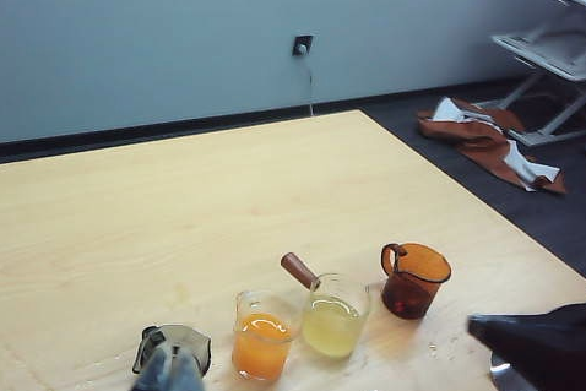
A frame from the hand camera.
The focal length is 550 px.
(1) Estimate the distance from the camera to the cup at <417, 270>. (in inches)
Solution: 23.6 inches
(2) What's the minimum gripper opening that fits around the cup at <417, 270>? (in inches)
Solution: 2.4 inches
